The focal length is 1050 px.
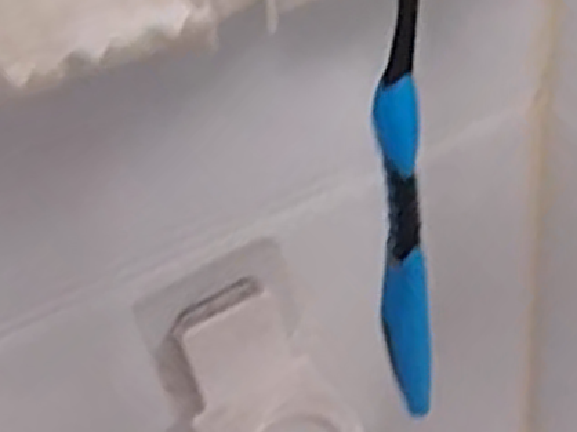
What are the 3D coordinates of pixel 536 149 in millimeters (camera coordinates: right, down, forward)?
(109, -29, 456)

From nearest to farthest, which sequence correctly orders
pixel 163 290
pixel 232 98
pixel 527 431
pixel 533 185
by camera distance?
pixel 232 98, pixel 163 290, pixel 533 185, pixel 527 431

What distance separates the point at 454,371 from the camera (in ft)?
1.72

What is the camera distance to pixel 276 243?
407 millimetres

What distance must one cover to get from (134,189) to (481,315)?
217mm

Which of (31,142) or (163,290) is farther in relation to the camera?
(163,290)

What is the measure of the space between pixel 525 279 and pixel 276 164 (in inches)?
7.08

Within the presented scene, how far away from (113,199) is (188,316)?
0.228 feet

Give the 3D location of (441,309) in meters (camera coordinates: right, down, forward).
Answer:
(0.072, 0.045, 0.495)

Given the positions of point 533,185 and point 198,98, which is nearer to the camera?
point 198,98

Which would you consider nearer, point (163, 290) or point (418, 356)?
point (418, 356)

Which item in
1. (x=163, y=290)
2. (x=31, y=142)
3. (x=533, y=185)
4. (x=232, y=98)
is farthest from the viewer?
(x=533, y=185)

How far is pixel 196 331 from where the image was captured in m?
0.40

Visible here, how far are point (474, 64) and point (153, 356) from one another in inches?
6.66

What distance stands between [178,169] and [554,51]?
166mm

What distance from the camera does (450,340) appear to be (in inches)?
20.07

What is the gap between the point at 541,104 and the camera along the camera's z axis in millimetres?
440

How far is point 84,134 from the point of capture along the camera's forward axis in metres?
0.33

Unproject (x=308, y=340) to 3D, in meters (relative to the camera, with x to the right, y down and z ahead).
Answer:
(0.009, 0.052, 0.444)

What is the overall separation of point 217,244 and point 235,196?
0.02m

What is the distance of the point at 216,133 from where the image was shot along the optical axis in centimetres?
35.7

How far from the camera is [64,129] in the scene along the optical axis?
0.32 m

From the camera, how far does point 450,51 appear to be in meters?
0.40
